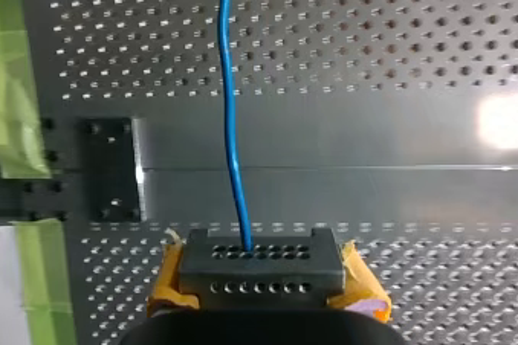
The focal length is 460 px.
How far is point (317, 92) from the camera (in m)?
0.401
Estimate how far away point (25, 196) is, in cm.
45.3
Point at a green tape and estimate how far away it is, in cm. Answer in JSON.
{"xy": [40, 235], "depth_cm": 46.1}
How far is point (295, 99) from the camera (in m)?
0.404
